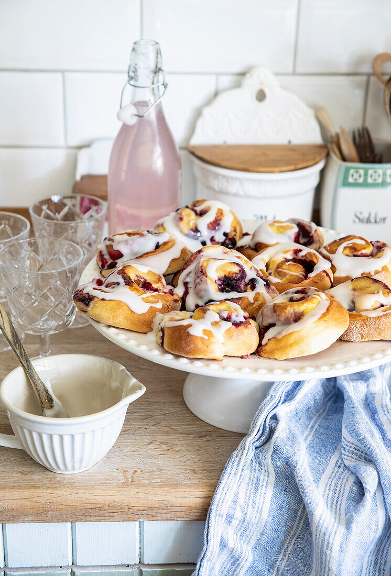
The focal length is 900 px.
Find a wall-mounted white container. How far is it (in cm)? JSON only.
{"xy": [258, 127], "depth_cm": 131.4}
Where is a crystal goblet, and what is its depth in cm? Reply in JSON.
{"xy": [71, 224], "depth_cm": 100.8}
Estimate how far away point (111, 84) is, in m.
1.298
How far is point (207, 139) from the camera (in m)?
1.314
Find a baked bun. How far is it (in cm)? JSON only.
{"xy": [127, 298], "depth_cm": 83.8}
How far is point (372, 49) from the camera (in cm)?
129.6
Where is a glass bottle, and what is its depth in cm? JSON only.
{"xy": [142, 148], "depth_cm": 107.8}
